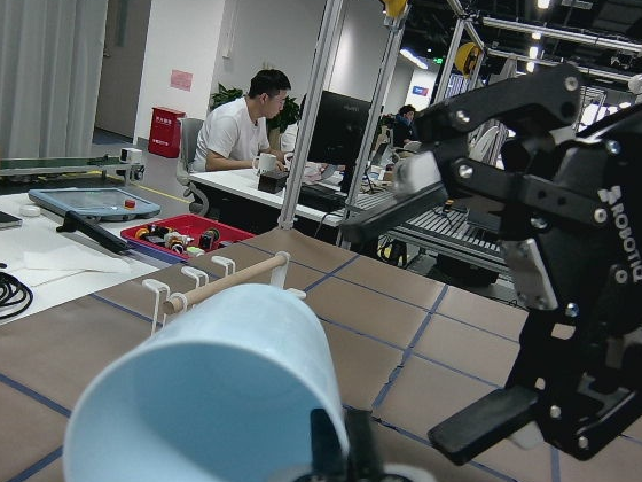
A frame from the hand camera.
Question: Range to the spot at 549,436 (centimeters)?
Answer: 22.1 centimeters or so.

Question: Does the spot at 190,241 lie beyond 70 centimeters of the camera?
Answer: yes

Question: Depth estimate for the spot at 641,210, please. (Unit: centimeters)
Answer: I'd say 21.6 centimeters.

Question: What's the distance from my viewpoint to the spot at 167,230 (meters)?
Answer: Estimated at 1.338 meters.

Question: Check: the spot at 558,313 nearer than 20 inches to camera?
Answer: yes

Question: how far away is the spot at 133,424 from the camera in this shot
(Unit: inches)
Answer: Approximately 6.8 inches.

